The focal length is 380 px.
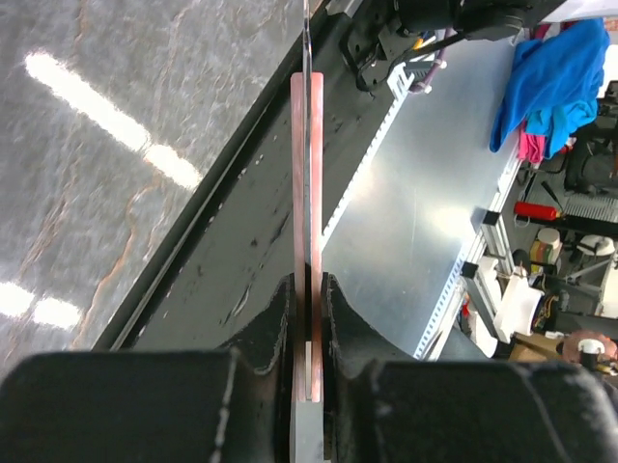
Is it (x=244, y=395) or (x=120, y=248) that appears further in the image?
(x=120, y=248)

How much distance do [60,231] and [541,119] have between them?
31.30 inches

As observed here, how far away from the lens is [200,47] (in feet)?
0.790

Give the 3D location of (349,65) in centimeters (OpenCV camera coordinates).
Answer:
(3.1, -15.3, 34.4)

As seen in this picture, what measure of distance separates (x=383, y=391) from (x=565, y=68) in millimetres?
771

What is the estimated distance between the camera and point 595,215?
10.897ft

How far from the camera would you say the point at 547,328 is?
82.6 cm

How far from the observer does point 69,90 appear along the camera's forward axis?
19.5 cm

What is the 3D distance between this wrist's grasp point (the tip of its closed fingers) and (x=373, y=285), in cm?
33.2

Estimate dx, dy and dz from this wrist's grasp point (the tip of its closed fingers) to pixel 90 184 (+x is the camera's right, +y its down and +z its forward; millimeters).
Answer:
(-125, -46, 63)

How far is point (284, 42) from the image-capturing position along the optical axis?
0.288 m

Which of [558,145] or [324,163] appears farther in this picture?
[558,145]

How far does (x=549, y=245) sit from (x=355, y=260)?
462.9 cm

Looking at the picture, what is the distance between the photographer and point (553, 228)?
3829mm

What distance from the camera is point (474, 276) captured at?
2.240 ft

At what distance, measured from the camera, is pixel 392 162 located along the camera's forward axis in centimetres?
43.7

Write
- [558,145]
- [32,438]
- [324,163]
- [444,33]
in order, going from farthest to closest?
[558,145] > [444,33] > [324,163] > [32,438]

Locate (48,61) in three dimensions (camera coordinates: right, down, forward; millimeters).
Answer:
(-132, -85, 186)

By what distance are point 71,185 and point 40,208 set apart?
0.064ft

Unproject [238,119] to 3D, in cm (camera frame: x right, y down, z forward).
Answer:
(-5.5, -8.3, 27.5)

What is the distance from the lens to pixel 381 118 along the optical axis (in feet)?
1.310

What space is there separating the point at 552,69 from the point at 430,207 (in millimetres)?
342

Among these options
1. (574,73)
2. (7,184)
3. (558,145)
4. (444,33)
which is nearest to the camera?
(7,184)

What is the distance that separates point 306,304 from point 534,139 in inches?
32.78

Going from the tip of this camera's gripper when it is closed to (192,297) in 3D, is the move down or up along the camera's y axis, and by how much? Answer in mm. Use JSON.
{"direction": "down", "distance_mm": 29}

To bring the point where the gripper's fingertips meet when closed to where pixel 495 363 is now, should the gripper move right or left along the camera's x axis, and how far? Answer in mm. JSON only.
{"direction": "right", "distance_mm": 18}

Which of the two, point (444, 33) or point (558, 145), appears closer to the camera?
point (444, 33)
